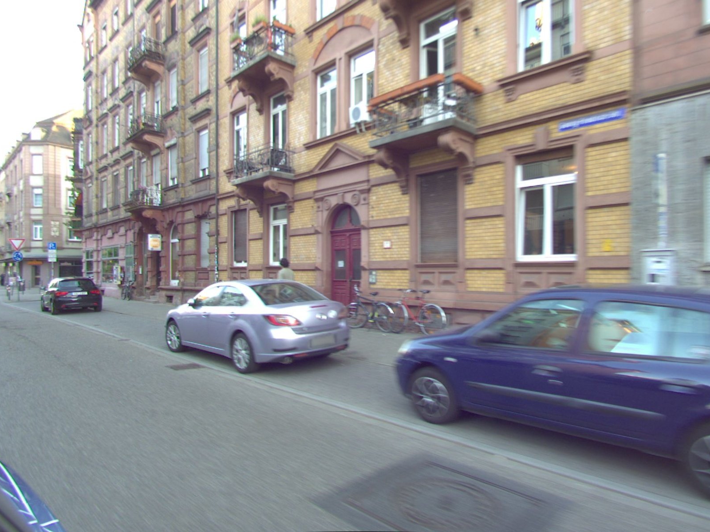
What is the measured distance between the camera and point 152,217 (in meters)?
21.1

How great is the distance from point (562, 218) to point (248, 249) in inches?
417

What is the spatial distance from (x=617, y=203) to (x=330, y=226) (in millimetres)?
7704

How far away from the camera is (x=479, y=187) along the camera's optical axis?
30.7 ft

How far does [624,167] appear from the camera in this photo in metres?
7.42

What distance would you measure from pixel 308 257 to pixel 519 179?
6.83 metres

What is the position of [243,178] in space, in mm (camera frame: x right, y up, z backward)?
(-3756, 2889, -15071)

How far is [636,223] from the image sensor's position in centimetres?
726

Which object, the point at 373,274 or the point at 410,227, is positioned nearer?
the point at 410,227

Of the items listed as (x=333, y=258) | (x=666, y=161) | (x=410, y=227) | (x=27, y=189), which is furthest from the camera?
(x=27, y=189)

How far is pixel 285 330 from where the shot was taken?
660 cm

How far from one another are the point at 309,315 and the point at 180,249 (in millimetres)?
15093

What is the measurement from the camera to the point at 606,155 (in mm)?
7601

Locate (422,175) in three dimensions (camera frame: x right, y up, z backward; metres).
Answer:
(1.62, 2.10, -10.49)

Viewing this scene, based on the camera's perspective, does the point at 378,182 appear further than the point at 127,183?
No

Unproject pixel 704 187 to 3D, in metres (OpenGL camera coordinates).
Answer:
(5.30, 1.16, -6.60)

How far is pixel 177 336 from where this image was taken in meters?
8.81

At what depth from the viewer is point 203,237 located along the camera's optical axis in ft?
63.0

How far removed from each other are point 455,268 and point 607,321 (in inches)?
245

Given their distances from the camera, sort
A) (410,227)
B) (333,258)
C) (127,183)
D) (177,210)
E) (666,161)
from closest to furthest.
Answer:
(666,161)
(410,227)
(333,258)
(177,210)
(127,183)

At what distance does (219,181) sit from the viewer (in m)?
17.7

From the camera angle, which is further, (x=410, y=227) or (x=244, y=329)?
(x=410, y=227)

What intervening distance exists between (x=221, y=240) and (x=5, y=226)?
180 ft
